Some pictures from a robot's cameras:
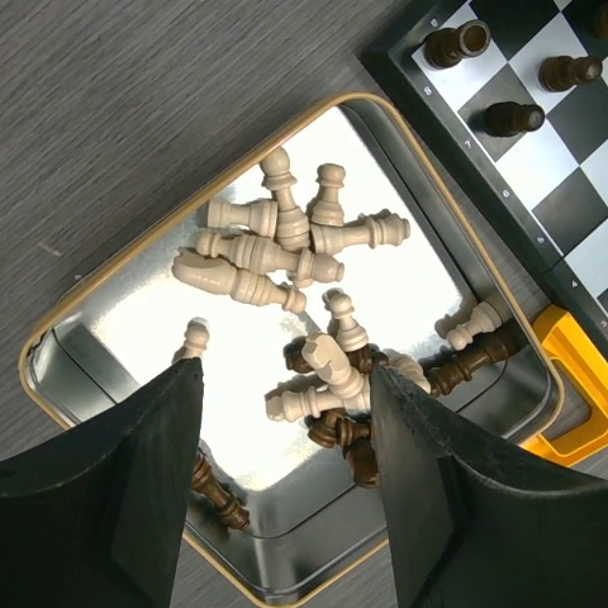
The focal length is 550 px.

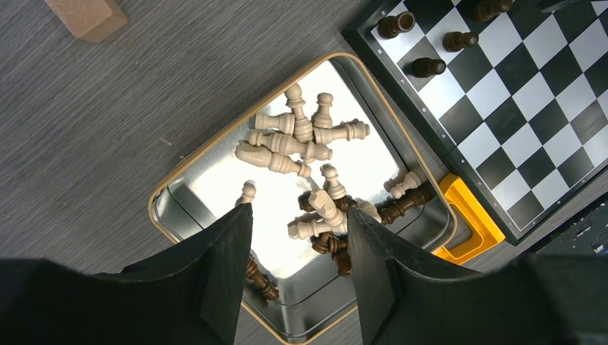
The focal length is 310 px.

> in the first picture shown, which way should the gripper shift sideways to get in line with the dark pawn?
Right
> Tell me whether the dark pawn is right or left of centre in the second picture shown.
Right
